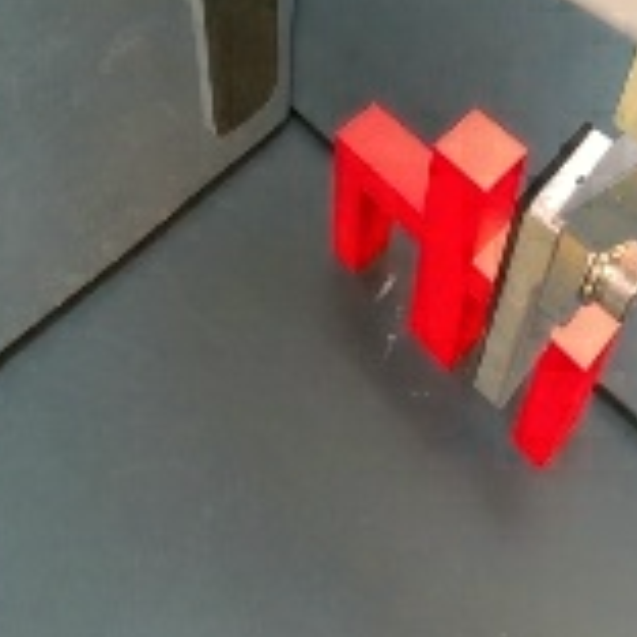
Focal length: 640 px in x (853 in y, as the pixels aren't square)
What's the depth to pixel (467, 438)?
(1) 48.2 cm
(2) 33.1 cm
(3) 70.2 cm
2
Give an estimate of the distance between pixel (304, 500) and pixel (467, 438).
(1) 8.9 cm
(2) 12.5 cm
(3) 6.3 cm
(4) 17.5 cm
1
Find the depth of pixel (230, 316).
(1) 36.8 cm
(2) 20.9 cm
1
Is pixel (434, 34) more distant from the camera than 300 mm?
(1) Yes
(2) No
1
